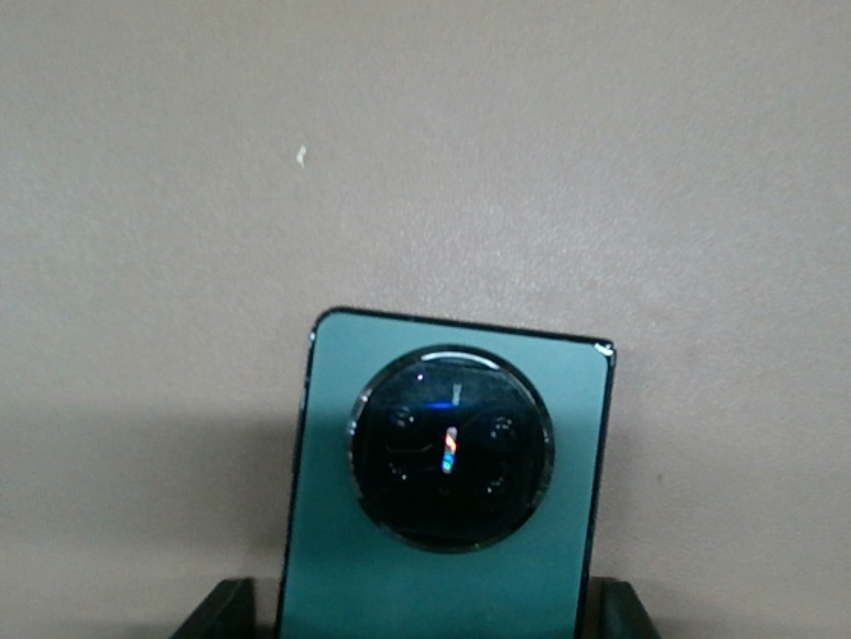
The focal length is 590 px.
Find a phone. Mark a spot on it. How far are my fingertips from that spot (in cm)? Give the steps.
Where the fingertips would meet: pixel (426, 594), depth: about 16.4 cm
Phone: pixel (450, 441), depth: about 13.1 cm
Ahead = object depth - fingertip depth = 13.1 - 16.4 = -3.3 cm
Right of the fingertips: about 0.7 cm
Down from the fingertips: about -4.7 cm
Straight-line distance = sqrt(ahead^2 + right^2 + down^2) = sqrt((-3.3)^2 + 0.7^2 + (-4.7)^2) = 5.8 cm
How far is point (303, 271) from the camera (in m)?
0.144
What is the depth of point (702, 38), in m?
0.145
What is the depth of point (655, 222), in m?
0.146
